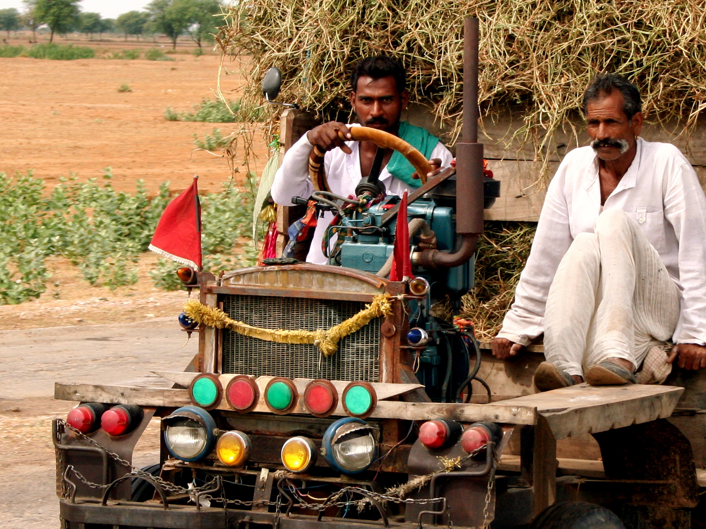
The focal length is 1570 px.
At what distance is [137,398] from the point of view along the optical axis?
480 centimetres

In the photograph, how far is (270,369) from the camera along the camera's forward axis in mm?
5044

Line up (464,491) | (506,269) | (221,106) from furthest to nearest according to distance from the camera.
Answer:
(221,106), (506,269), (464,491)

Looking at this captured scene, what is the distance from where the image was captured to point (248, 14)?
7106mm

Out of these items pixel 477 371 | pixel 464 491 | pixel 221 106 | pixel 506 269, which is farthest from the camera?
pixel 221 106

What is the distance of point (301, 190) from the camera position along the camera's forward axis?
20.5ft

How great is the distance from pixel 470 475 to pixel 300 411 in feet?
2.03

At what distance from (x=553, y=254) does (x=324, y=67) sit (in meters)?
1.49

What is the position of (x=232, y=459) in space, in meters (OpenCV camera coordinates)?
(-0.35, 0.57, 4.60)

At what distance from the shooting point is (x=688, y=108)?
230 inches

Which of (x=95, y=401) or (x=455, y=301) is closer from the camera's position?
(x=95, y=401)

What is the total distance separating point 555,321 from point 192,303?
1235 mm

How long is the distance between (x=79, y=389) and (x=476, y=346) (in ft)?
4.69

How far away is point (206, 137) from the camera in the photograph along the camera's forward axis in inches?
1355

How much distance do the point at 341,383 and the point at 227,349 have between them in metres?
0.61

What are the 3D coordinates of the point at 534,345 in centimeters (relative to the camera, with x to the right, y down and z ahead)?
(67, 30, 578)

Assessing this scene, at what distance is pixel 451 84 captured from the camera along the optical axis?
6.50 metres

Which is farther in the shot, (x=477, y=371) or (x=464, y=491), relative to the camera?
(x=477, y=371)

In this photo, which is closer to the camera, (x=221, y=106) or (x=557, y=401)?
(x=557, y=401)

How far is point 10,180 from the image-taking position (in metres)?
26.6

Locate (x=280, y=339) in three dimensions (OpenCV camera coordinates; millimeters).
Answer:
(-229, 236, 4987)

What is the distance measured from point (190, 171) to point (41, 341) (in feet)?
52.3

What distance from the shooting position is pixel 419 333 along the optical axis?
4.91 metres
